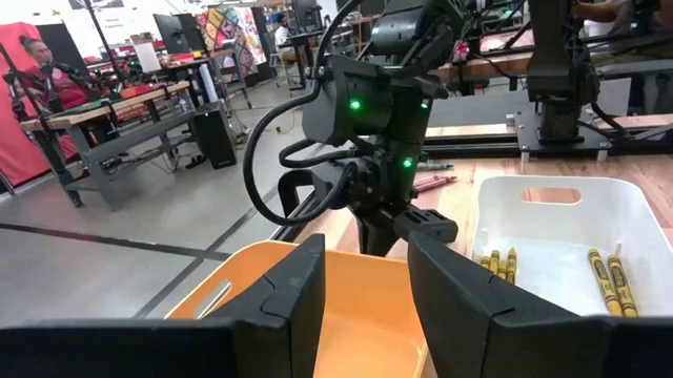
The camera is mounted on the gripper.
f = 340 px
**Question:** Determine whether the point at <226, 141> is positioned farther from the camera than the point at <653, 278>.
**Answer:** Yes

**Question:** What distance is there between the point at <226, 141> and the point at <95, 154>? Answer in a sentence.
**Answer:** As the crow flies, the point at <226, 141> to the point at <95, 154> is 1138mm.

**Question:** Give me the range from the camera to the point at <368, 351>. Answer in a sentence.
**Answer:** Looking through the camera, the point at <368, 351> is about 301mm away.

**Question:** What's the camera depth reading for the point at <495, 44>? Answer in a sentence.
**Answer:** Along the camera's viewing axis, the point at <495, 44> is 1596mm out.

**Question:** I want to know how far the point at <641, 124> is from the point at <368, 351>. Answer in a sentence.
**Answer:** Between the point at <641, 124> and the point at <368, 351>, the distance is 628mm.

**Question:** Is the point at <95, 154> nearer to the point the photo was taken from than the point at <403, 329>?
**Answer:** No

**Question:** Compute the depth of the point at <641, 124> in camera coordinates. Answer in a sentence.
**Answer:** The distance between the camera and the point at <641, 124> comes out to 583mm.

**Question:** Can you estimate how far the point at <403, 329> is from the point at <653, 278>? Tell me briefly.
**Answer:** Straight-line distance, the point at <653, 278> to the point at <403, 329>: 204mm.

